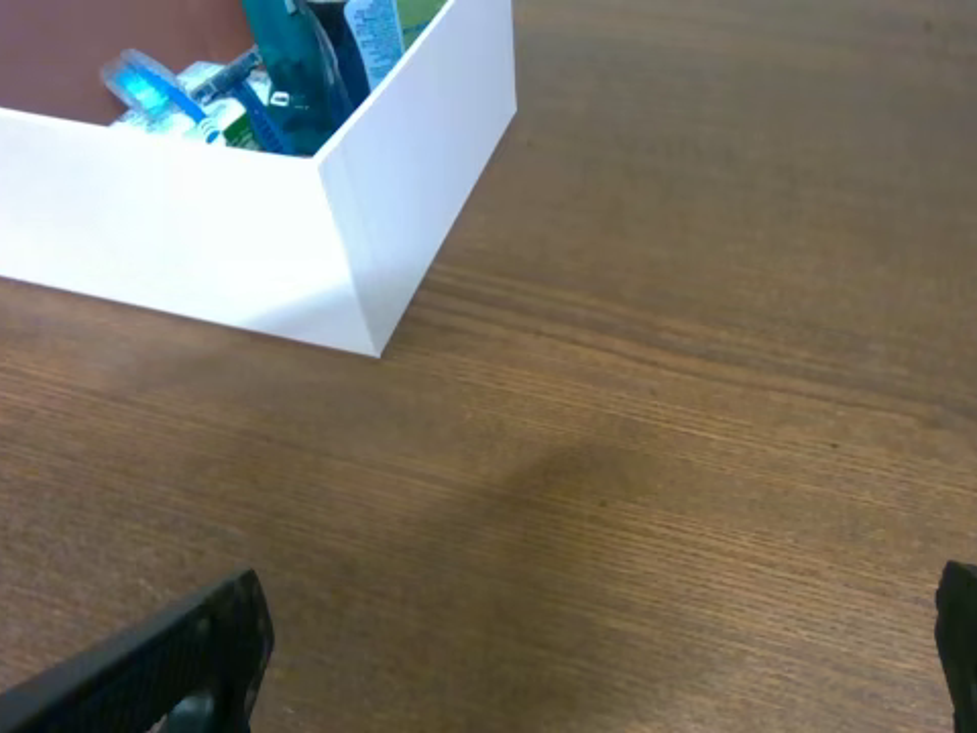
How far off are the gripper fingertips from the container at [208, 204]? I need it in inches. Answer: ~7.6 inches
